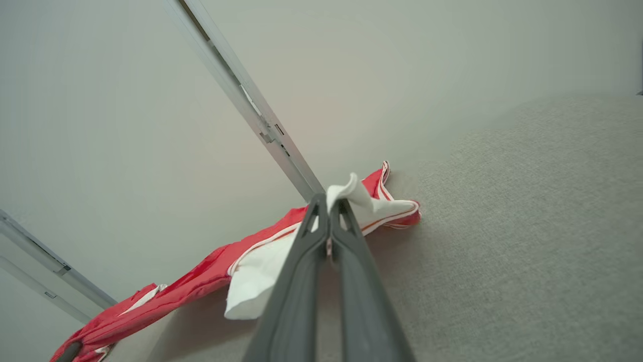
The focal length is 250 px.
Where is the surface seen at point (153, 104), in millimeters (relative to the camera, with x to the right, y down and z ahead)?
(-460, -207, 672)

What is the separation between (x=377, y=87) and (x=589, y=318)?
0.59 m

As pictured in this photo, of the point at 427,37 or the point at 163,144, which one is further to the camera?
the point at 163,144

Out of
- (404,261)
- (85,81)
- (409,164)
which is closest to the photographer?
(404,261)

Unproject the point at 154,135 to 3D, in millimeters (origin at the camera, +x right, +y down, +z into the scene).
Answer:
(-484, -129, 712)

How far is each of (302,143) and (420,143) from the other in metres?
0.33

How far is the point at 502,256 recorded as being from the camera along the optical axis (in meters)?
0.20

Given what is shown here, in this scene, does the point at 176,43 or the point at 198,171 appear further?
the point at 198,171

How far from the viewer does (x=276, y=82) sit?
634mm

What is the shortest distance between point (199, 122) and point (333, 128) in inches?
14.83

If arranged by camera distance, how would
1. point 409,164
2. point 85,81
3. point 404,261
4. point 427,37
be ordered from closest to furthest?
1. point 404,261
2. point 409,164
3. point 427,37
4. point 85,81

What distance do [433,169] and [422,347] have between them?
9.54 inches

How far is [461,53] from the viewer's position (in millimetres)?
596

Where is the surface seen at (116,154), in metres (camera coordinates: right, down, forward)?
(-0.625, -0.077, 0.740)

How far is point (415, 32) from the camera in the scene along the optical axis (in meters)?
0.58

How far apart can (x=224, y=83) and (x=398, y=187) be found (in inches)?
20.91

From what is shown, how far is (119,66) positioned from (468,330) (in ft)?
2.89

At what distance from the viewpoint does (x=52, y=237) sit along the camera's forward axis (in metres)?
0.89

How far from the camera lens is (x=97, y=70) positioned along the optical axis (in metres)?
0.63

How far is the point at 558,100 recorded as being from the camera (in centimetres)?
34.5

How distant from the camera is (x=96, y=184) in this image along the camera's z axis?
78.8 centimetres

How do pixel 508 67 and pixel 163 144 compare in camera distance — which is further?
pixel 163 144

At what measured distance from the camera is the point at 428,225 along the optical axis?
0.882 feet
